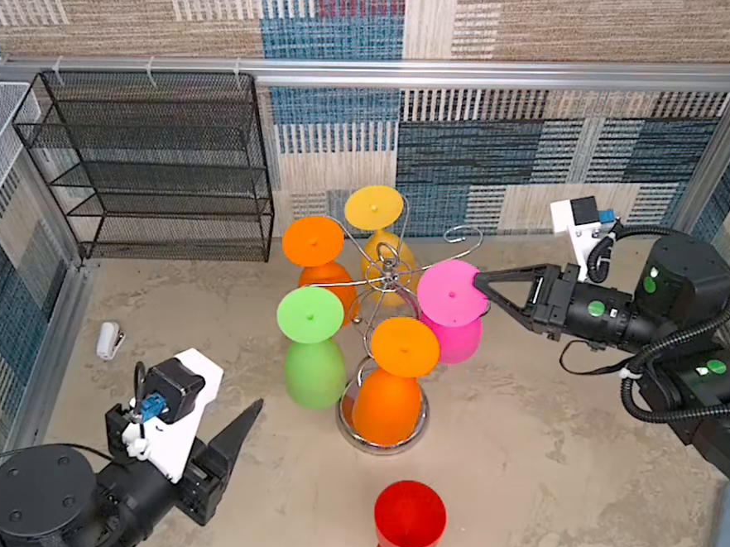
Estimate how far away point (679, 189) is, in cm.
119.8
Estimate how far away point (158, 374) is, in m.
0.40
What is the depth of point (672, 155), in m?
1.14
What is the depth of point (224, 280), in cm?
118.4
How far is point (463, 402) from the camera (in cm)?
101.5
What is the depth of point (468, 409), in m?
1.00
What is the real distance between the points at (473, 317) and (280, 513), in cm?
43.0
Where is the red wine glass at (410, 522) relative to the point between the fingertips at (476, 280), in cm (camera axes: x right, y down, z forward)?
-6.1, 30.3, 11.8
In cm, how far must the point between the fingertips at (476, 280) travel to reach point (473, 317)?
4.0
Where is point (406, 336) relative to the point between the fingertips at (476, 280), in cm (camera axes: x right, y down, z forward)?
-7.4, 6.1, 1.0
